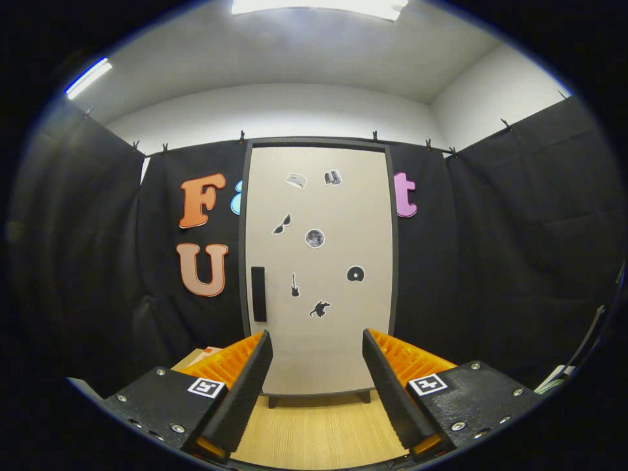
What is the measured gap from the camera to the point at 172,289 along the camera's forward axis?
1.005 metres

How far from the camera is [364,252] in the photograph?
462mm

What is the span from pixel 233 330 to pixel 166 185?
108.4 cm

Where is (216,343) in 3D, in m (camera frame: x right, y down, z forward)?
(-0.575, 0.714, 1.003)

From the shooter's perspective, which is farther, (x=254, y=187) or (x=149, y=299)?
(x=149, y=299)

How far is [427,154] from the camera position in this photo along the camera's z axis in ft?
4.287

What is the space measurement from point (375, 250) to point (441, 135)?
2010mm

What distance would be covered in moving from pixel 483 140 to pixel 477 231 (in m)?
0.620

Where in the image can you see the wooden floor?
(319, 432)

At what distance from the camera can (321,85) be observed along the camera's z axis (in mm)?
1598

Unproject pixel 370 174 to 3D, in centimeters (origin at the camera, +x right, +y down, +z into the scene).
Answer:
(13.5, -16.8, 48.6)

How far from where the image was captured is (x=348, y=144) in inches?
19.27

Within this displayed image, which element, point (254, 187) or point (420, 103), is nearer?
point (254, 187)

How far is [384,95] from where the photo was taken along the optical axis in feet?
5.587

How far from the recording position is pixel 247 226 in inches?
17.81

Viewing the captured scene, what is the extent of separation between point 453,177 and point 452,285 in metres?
0.819

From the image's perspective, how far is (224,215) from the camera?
109.2cm

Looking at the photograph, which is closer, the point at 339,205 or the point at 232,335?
the point at 339,205
